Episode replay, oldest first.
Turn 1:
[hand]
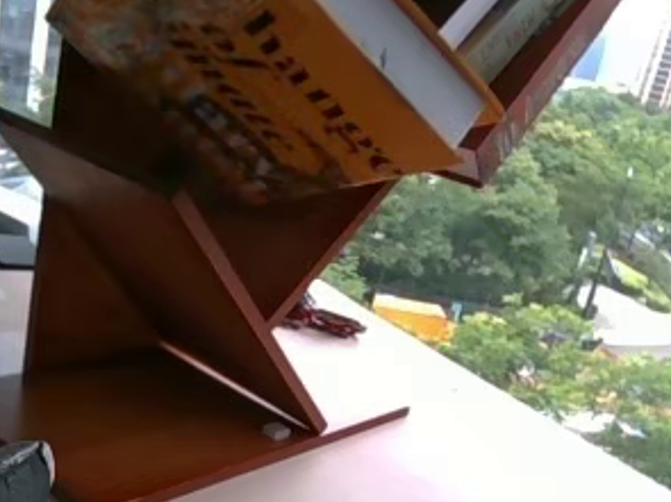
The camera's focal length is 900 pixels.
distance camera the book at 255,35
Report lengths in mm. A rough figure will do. 358
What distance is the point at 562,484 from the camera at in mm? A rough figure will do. 591
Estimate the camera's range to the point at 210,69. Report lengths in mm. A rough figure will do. 402
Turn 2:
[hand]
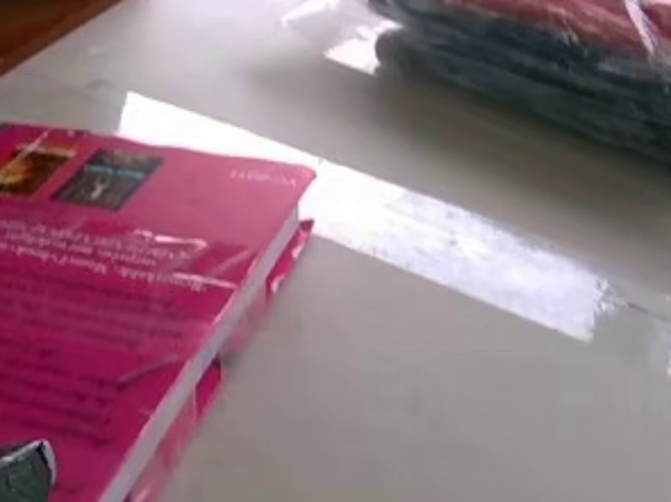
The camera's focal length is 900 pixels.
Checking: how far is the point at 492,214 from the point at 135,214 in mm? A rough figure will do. 152
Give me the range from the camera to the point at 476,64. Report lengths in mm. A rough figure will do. 446
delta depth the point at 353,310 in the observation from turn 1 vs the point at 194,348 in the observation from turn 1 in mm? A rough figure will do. 234
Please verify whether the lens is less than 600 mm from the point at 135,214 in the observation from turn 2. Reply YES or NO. YES.
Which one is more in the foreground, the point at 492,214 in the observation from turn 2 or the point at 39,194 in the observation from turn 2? point at 39,194 in the observation from turn 2
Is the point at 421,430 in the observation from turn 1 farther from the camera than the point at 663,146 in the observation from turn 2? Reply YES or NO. YES.
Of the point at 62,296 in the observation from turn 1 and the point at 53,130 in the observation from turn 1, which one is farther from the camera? point at 62,296 in the observation from turn 1
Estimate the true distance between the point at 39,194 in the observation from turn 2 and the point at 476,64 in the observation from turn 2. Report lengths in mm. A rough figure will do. 228
